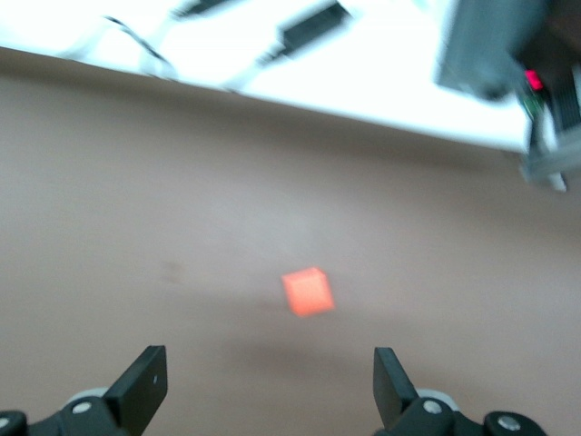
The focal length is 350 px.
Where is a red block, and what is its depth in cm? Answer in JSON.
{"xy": [310, 297], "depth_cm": 45.7}
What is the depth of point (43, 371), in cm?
48.2
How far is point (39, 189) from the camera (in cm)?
50.3
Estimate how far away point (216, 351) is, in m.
0.49
